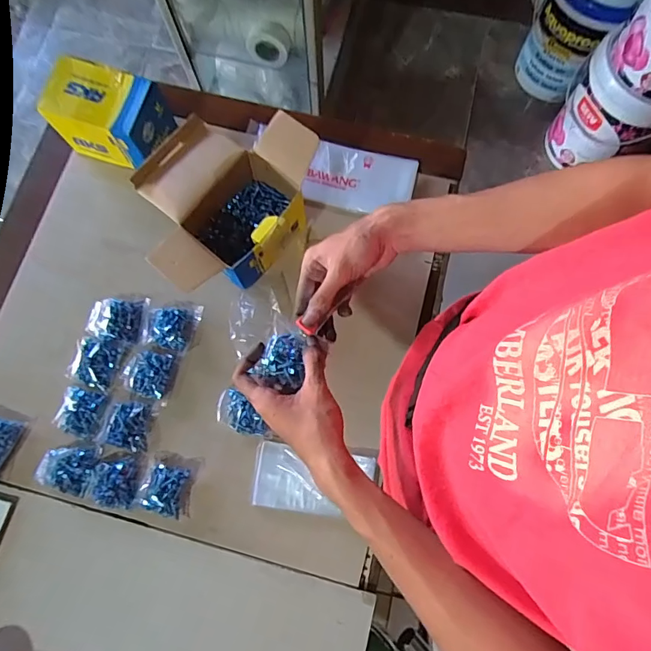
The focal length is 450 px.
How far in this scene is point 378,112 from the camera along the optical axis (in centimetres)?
172.7

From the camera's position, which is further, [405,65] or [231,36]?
[405,65]

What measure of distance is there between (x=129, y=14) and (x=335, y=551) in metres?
2.077

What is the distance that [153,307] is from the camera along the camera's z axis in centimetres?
64.5

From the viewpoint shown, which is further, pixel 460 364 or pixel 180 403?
pixel 180 403

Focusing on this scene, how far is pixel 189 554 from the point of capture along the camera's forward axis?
1.896 feet

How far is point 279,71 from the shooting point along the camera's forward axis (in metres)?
1.242

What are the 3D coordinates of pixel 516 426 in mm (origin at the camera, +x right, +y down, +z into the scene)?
(122, 65, 286)

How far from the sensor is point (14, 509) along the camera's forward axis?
0.582 metres

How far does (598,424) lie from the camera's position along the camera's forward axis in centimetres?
23.7

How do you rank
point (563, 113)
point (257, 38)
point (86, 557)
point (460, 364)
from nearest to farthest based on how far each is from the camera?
1. point (460, 364)
2. point (86, 557)
3. point (257, 38)
4. point (563, 113)

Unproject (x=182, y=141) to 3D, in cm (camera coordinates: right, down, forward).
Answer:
(-20.0, -25.6, 62.3)

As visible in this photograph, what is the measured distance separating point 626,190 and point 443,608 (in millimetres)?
350

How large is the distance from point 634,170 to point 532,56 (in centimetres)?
144.9

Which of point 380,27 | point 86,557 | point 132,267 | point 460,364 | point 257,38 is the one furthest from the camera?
point 380,27

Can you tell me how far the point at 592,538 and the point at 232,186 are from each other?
1.969 ft

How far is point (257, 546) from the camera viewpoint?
58.2 centimetres

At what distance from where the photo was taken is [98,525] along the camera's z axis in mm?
579

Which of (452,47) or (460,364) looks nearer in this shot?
(460,364)

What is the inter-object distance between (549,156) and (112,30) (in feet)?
5.592

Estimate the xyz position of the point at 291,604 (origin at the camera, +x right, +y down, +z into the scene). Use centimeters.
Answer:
(-4.3, 35.4, 56.5)

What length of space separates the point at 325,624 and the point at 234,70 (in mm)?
1363

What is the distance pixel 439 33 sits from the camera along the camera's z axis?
166.8cm
